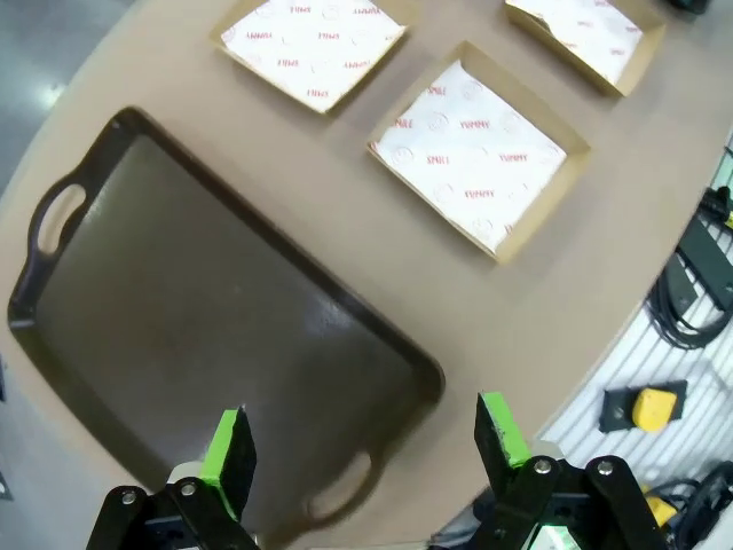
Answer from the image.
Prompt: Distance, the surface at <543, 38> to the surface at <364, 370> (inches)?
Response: Roughly 13.5 in.

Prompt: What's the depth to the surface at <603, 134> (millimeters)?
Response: Roughly 328 mm.

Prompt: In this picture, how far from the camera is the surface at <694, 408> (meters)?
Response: Roughly 0.470 m.

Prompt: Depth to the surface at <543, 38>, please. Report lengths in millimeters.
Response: Roughly 313 mm.

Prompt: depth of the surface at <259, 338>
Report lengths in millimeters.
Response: Roughly 345 mm.

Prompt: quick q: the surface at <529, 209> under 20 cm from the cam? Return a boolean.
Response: False

